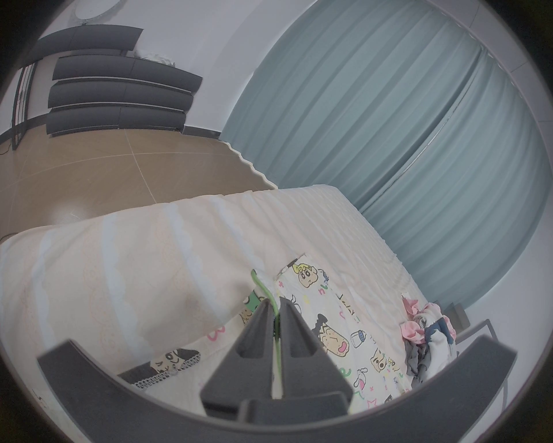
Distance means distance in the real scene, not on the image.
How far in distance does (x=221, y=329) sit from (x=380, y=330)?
311 mm

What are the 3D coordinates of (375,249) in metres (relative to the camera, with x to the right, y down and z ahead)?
(0.438, 0.122, 0.573)

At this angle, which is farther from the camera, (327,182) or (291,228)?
(327,182)

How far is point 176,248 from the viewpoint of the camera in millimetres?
139

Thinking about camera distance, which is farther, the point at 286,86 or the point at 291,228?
the point at 286,86

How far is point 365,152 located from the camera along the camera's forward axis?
97.6 cm

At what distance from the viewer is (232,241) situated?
19.2 cm

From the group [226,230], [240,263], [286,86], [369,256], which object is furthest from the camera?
[286,86]

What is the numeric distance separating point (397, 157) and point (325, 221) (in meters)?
0.98

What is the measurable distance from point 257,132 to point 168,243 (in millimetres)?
1523

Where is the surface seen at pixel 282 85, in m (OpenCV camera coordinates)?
(0.066, -1.239, 1.063)

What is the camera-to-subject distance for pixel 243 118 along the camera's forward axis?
135.0 cm

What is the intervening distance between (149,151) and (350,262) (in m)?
1.27

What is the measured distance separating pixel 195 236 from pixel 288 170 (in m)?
1.29

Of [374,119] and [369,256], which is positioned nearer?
[369,256]

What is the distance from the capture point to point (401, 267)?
2.344ft

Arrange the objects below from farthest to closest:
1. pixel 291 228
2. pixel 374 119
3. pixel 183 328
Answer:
pixel 374 119, pixel 291 228, pixel 183 328

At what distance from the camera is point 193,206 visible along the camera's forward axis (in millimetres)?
192

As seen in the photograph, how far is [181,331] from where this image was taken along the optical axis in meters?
0.09

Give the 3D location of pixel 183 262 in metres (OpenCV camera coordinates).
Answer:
(-0.094, 0.042, 0.134)

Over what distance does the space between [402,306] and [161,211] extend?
0.67m

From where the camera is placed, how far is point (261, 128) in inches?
51.86

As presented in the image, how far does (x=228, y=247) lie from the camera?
0.18 metres
